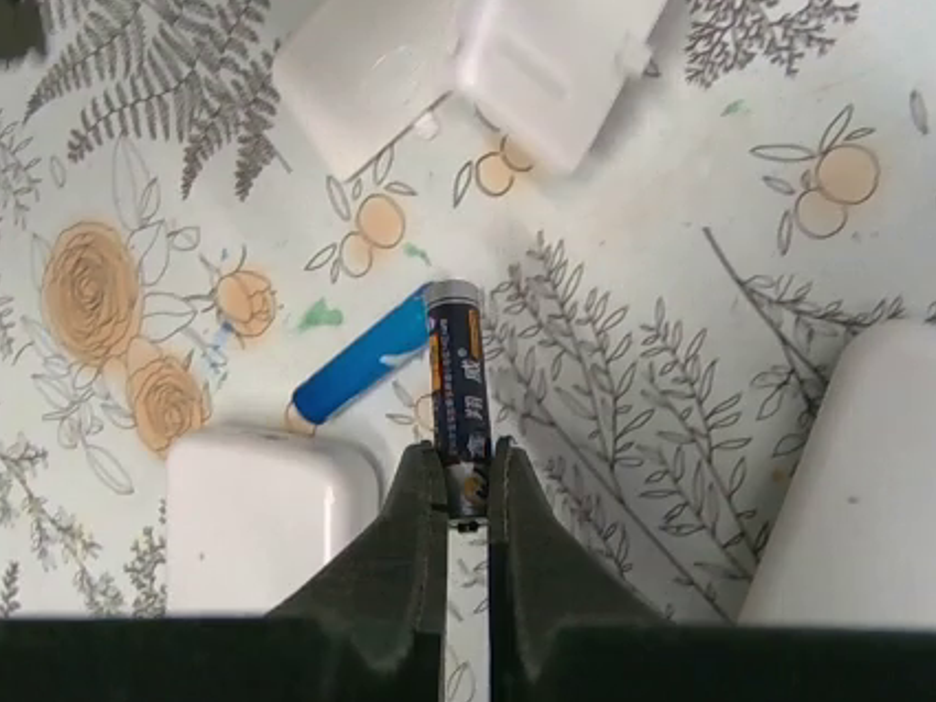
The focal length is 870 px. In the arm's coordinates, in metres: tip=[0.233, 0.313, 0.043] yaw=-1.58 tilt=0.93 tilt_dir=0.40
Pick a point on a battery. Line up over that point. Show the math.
Battery: at (450, 300)
Where the gripper would land: (544, 443)
Gap right in the image ≈ -0.003 m
Gap up in the image ≈ 0.028 m
Image right, in the arm's axes = (cos(yaw), sin(yaw)) = (cos(-1.58), sin(-1.58)) = (-0.009, -1.000)
Image up, in the arm's axes = (-sin(yaw), cos(yaw)) = (1.000, -0.009)
Move = gap right × image right + gap up × image up = -0.003 × (-0.009, -1.000) + 0.028 × (1.000, -0.009) = (0.028, 0.003) m
Goal = tip + move = (0.233, 0.313) + (0.028, 0.003) = (0.261, 0.316) m
Length of the move = √(0.028² + 0.003²) = 0.028 m
Already lined up (within 0.02 m)? 0.028 ≥ 0.02, so no
